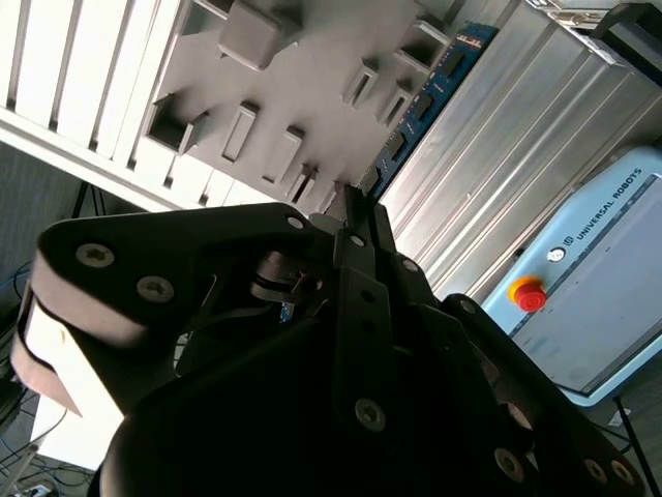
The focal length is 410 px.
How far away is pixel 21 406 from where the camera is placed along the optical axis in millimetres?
1843

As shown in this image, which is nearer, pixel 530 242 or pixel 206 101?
pixel 206 101

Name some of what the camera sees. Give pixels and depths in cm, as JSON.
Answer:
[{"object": "ram", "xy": [426, 98], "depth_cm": 15.7}]

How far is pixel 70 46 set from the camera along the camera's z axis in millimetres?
362

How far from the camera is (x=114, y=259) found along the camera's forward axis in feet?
0.254

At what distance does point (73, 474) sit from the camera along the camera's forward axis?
2117 millimetres

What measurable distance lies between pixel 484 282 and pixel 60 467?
244.0cm

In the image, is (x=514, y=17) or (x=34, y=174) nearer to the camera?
(x=514, y=17)

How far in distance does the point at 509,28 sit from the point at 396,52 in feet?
0.333

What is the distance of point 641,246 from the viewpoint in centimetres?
41.3

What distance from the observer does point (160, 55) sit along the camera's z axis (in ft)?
1.186

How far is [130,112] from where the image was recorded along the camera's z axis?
0.391 m

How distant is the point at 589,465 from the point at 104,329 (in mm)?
98

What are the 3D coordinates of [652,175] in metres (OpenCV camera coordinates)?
(0.291, -0.063, 0.366)

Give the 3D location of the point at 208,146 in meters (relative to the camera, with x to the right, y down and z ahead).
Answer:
(-0.118, -0.096, 0.399)

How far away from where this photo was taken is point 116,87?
0.379 m

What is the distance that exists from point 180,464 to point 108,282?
0.035 meters

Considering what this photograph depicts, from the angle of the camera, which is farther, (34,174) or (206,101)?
(34,174)
